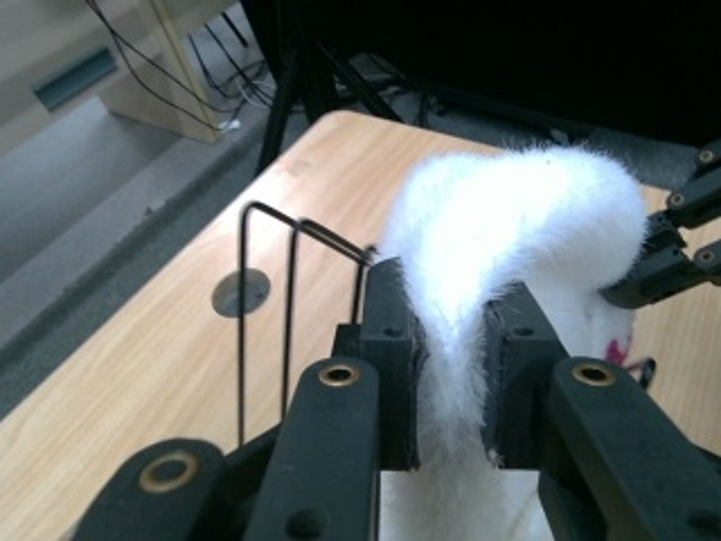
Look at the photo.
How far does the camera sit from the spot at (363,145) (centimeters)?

~50.5 cm

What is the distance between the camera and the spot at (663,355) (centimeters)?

~30.9 cm

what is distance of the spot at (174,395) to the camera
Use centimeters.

~35.7 cm

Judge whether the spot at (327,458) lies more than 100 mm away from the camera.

no

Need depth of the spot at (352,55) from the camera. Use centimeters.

~156.2 cm

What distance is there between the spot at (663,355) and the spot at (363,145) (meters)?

~0.333 m

